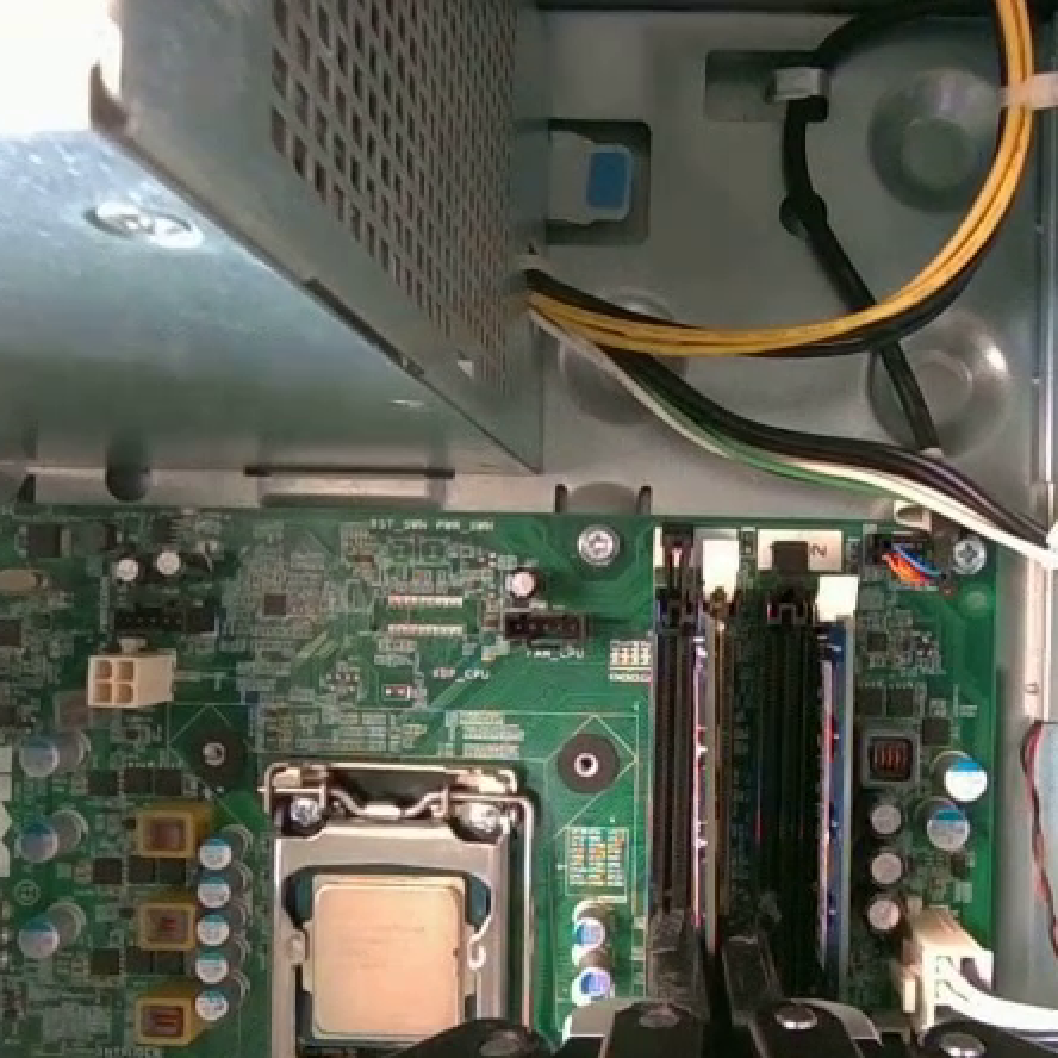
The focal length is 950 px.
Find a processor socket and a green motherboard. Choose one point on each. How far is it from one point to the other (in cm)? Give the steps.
Processor socket: pixel (377, 954), depth: about 18.3 cm
Green motherboard: pixel (368, 646), depth: about 18.9 cm
Offset in the image plane: about 6.0 cm
Depth offset = 18.9 - 18.3 = 0.6 cm
Straight-line distance = sqrt(offset in the image plane^2 + depth offset^2) = sqrt(6.0^2 + 0.6^2) = 6.0 cm
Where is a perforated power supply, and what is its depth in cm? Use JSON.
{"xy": [249, 213], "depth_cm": 6.2}
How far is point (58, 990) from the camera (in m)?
0.190
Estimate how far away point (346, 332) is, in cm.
8.6
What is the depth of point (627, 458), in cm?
19.7
